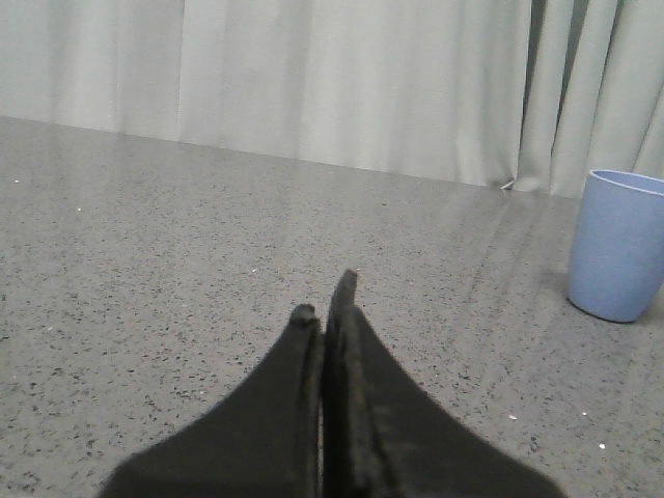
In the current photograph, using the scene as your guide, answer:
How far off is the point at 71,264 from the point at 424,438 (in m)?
0.35

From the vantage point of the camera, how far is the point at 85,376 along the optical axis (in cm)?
25.0

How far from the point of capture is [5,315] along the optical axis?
28.8cm

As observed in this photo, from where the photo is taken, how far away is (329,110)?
762mm

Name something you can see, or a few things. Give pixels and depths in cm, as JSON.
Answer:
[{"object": "grey stone table", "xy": [209, 292], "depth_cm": 34.7}, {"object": "blue cup", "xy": [619, 246], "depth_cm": 37.1}]

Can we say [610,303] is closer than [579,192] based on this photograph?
Yes

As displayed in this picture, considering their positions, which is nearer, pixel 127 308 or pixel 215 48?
pixel 127 308

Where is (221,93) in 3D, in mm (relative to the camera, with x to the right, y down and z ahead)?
(-164, -194, 750)

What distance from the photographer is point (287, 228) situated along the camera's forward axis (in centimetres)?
49.0

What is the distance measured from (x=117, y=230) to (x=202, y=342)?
0.600ft

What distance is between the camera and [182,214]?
48.5cm

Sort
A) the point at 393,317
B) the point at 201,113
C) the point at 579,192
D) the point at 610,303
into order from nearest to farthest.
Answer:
the point at 393,317
the point at 610,303
the point at 201,113
the point at 579,192

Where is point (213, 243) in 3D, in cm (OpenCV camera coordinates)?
(-10.1, 1.5, 43.0)

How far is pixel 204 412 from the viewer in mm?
237

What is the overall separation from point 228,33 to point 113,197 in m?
0.33

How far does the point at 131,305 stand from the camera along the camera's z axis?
1.039 feet

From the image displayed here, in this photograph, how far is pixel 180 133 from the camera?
77.1cm

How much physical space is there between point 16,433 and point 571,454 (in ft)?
0.82
